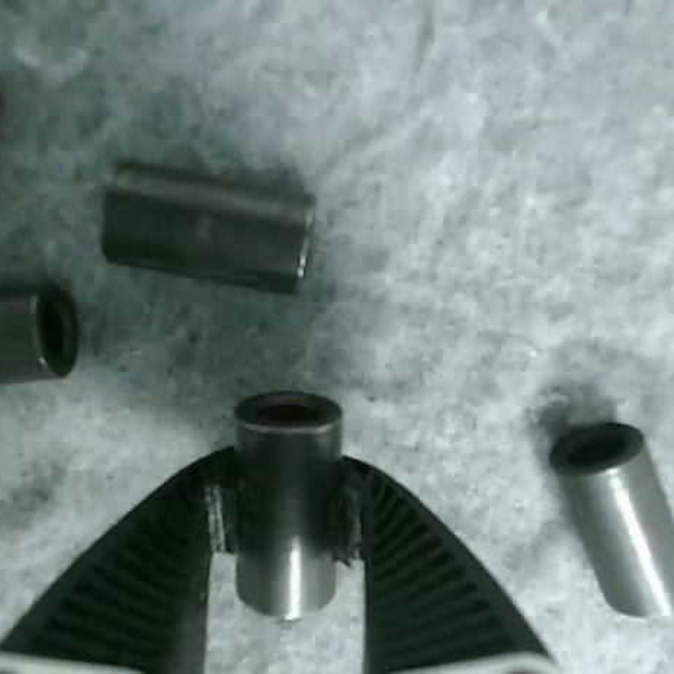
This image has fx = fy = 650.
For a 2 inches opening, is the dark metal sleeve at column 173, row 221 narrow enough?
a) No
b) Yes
b
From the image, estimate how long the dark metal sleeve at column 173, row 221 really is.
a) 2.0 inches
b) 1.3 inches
b
